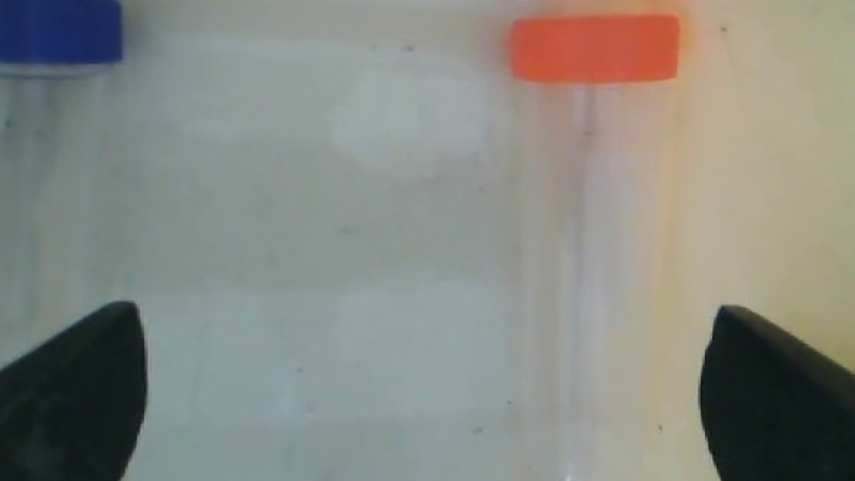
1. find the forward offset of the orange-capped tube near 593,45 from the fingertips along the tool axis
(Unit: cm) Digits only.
5.0
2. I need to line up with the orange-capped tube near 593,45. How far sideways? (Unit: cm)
right 3.5
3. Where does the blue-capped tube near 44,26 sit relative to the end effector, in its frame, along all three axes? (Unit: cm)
left 7.1, then up 4.9, then forward 3.2
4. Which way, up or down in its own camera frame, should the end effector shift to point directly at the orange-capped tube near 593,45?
up
